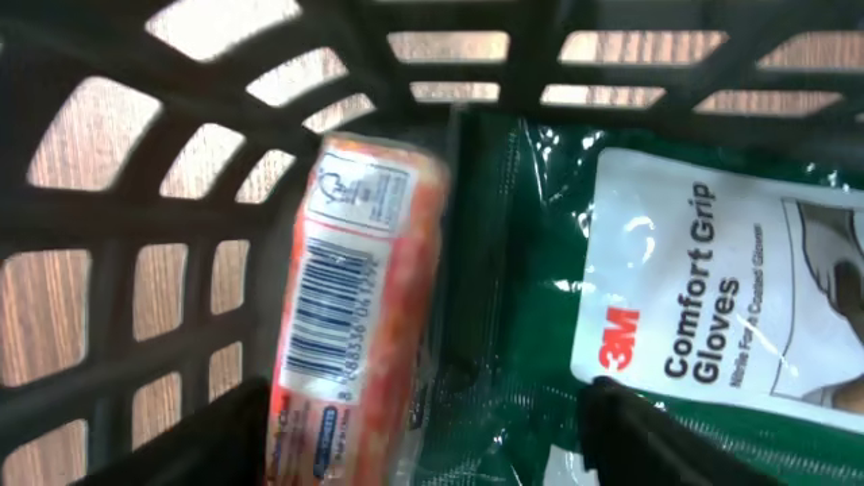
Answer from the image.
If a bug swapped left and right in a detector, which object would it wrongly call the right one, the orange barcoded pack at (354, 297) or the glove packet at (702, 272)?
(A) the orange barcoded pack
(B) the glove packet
A
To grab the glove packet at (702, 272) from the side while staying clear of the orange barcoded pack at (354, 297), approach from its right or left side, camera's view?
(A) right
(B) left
A
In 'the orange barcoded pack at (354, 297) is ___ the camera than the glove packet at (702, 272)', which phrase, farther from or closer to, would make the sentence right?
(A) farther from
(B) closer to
B
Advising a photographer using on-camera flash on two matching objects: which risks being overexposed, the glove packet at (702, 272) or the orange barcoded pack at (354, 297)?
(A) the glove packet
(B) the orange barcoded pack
B
